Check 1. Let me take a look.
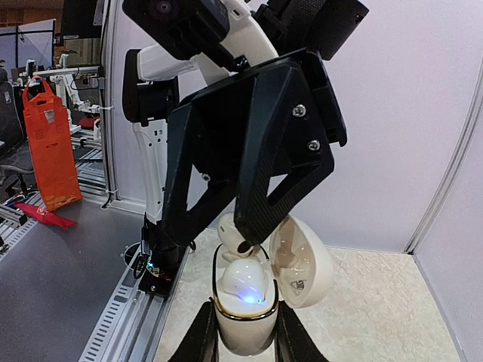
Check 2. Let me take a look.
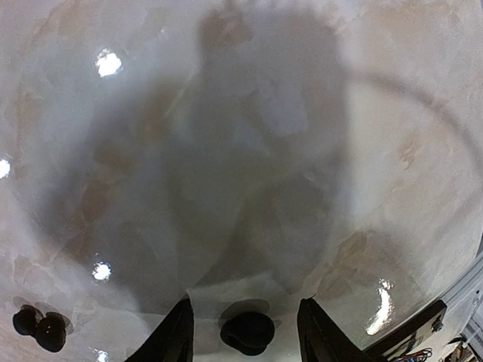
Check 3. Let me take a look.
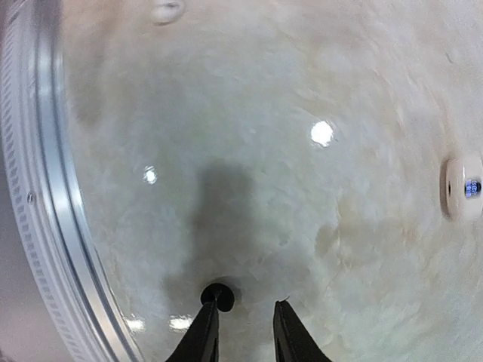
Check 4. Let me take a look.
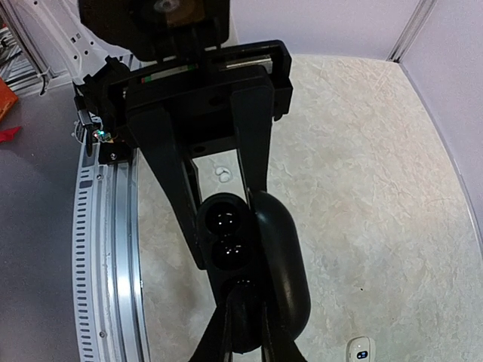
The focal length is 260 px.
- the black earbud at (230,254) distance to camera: 10.3 centimetres.
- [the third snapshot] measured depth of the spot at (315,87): 17.2 centimetres.
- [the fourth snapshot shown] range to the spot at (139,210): 40.7 centimetres.
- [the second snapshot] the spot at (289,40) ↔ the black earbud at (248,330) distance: 10.4 centimetres.
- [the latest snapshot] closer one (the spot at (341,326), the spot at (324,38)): The spot at (341,326).
